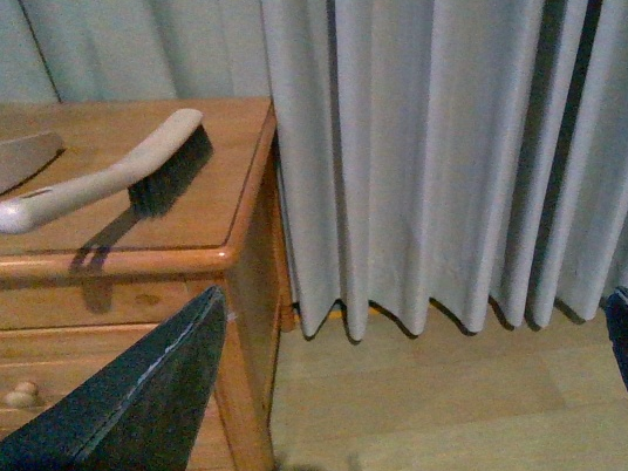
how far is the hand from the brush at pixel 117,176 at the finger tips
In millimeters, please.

~366 mm

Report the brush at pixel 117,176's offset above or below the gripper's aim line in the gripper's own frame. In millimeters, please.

108 mm down

